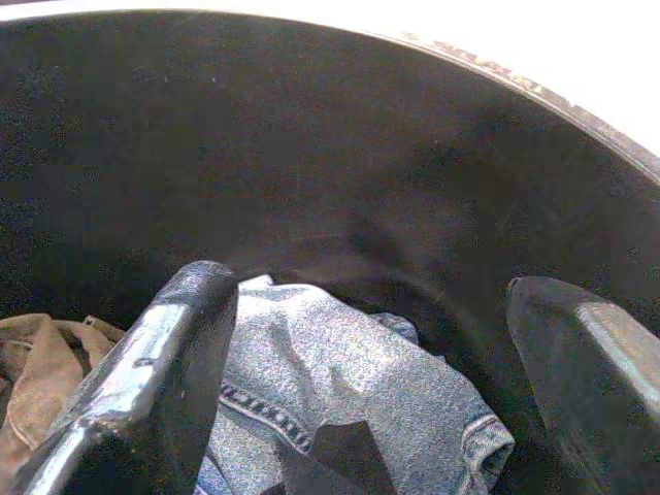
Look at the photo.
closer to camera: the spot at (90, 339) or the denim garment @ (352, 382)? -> The spot at (90, 339)
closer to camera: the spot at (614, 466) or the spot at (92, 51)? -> The spot at (614, 466)
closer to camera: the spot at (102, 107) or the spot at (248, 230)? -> The spot at (102, 107)
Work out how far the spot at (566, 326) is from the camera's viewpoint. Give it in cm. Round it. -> 7 centimeters
